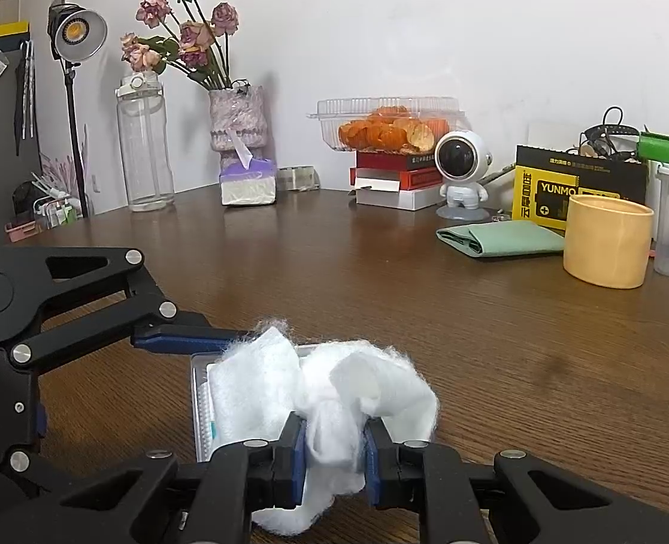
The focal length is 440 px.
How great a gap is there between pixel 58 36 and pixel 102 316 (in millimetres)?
1493

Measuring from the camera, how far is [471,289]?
0.392 meters

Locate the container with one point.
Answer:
[203,394]

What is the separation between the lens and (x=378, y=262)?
47.3cm

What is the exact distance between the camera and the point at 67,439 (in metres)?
0.207

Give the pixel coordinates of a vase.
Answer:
(240,117)

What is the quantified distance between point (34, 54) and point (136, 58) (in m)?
2.362

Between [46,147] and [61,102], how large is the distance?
0.441 meters

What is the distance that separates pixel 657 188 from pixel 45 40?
3071mm

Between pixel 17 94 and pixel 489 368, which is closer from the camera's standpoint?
pixel 489 368

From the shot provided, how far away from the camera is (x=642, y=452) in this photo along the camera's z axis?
0.578 feet

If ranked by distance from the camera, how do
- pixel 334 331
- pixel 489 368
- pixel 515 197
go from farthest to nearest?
pixel 515 197 > pixel 334 331 > pixel 489 368

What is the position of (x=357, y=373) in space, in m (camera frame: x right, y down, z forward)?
(0.007, 0.029, 0.126)

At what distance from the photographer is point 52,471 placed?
0.116 meters

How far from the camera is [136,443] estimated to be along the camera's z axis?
0.683 feet

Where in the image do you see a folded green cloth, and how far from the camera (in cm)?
(501, 238), 47.4 cm

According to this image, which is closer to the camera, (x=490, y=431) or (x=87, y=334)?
(x=87, y=334)

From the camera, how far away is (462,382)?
254 millimetres

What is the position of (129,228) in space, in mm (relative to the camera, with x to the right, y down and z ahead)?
(-358, -82, 726)

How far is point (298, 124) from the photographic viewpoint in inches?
38.02
